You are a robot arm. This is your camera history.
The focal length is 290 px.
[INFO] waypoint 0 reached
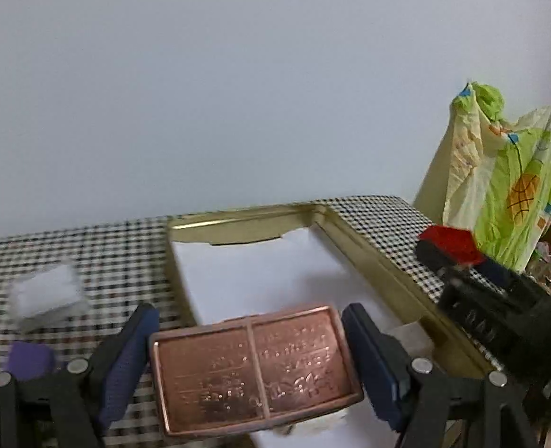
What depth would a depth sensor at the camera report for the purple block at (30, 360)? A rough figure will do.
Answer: Around 13 cm.
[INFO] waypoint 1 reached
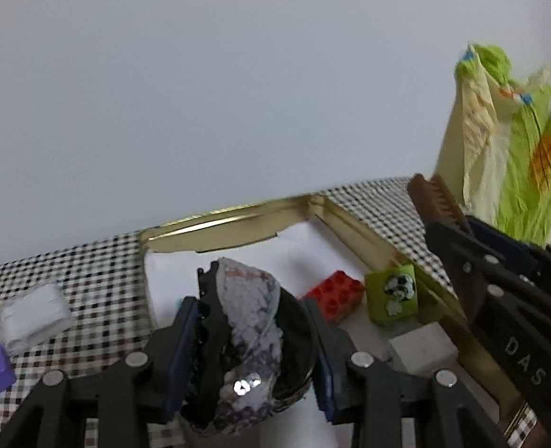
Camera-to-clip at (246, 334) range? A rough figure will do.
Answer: Around 9 cm.
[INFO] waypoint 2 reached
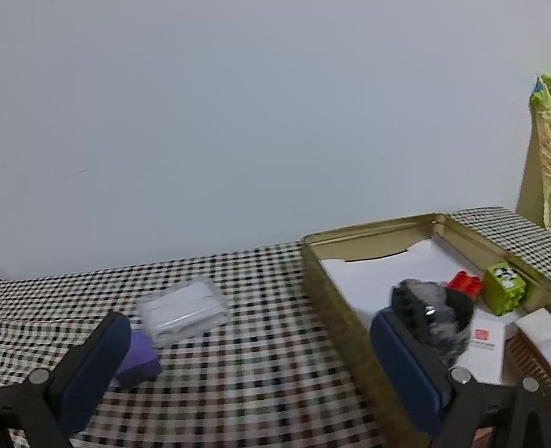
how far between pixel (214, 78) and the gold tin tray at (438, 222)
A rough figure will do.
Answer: Around 31 cm.
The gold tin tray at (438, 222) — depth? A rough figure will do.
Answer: Around 32 cm.
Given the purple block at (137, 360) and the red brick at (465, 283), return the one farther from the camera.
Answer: The red brick.
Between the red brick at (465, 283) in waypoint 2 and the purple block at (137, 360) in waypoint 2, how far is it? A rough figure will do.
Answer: Around 28 cm.
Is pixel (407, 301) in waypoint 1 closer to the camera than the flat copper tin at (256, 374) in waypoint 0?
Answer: No.
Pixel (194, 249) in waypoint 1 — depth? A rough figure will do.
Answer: Around 27 cm.
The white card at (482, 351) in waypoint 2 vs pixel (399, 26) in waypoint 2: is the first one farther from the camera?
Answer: No.
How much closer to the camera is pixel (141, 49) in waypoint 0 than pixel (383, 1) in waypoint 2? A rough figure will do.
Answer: 6 cm.
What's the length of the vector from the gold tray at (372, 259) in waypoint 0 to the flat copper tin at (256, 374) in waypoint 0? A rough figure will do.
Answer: Around 23 cm.
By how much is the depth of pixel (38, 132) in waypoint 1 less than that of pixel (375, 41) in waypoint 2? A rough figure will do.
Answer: 9 cm.
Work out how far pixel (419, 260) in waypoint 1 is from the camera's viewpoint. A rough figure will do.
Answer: Around 30 cm.
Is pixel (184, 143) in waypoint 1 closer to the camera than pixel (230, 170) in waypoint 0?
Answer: Yes.
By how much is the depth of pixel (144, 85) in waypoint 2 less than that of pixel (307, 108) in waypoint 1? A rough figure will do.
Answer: 7 cm.
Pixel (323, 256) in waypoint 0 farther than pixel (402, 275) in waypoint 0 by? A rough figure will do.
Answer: Around 7 cm.
